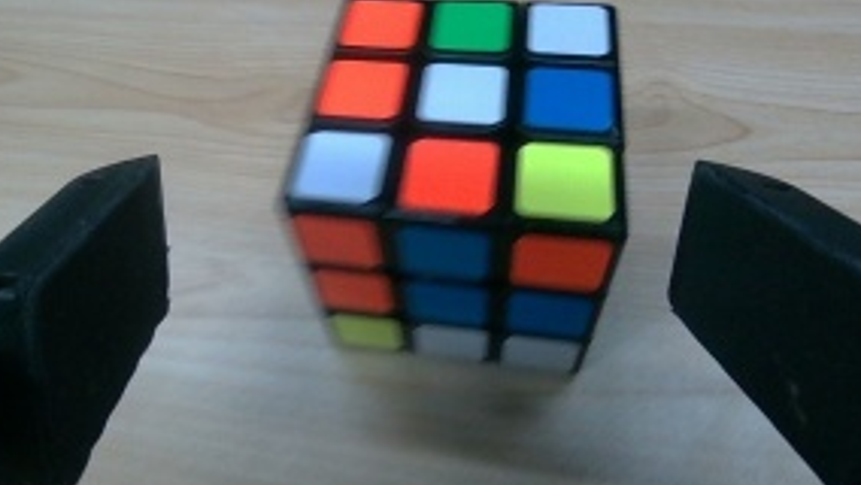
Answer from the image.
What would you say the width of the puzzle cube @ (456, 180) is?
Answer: about 5.4 cm
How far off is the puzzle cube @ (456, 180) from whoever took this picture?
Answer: about 10.8 cm
